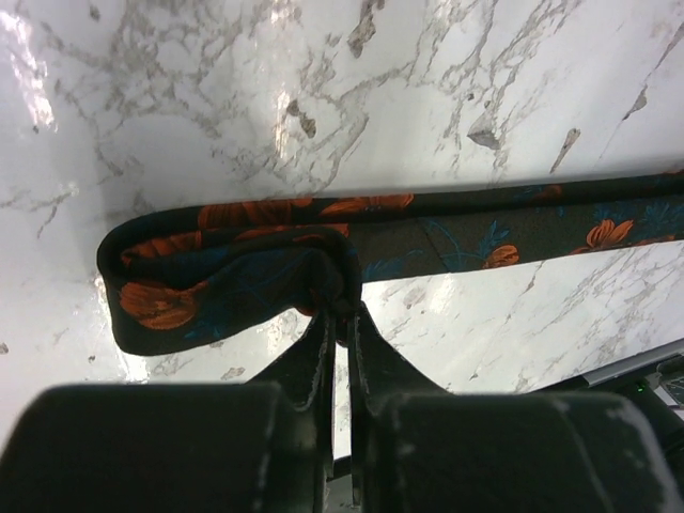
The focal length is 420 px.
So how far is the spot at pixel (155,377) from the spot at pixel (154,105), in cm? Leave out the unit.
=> 11.5
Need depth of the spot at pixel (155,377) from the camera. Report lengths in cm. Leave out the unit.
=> 17.3
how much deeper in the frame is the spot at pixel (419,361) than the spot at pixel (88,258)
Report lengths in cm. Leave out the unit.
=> 12.9
